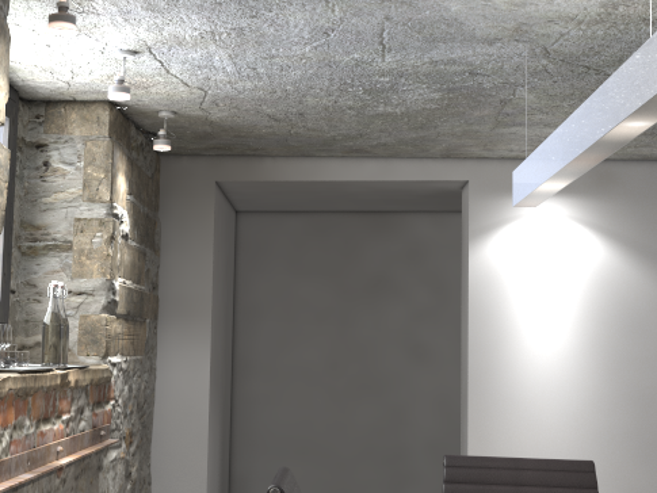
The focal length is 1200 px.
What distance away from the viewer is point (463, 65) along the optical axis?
4.20 metres

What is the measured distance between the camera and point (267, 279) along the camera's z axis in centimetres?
750

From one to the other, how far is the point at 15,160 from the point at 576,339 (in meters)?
2.96

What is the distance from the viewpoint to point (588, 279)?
6.13 m

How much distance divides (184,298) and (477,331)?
4.86 feet

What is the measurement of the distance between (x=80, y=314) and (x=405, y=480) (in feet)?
10.5

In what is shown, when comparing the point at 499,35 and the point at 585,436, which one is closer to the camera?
the point at 499,35

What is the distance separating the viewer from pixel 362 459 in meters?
7.41

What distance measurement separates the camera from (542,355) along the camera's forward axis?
6106 mm

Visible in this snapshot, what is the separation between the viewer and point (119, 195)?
4974 mm

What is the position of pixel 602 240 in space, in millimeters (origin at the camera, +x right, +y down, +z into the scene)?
(1356, -33, 6153)

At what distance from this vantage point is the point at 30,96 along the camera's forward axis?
15.7 feet

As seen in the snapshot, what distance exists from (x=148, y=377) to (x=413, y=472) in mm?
2223

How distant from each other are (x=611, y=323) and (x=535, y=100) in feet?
5.73

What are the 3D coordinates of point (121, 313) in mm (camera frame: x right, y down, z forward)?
(-875, 284, 5029)

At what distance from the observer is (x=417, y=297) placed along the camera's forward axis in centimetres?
749

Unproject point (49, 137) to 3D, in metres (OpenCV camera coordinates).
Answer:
(-1.14, -0.45, 4.82)

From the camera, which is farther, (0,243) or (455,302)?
(455,302)

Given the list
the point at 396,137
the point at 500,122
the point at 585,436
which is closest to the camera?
the point at 500,122

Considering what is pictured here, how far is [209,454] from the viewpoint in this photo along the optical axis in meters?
6.15

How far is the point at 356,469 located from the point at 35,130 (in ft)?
11.3

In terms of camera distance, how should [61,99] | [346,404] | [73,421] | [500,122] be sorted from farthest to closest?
[346,404], [500,122], [61,99], [73,421]

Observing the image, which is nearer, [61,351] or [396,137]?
[61,351]
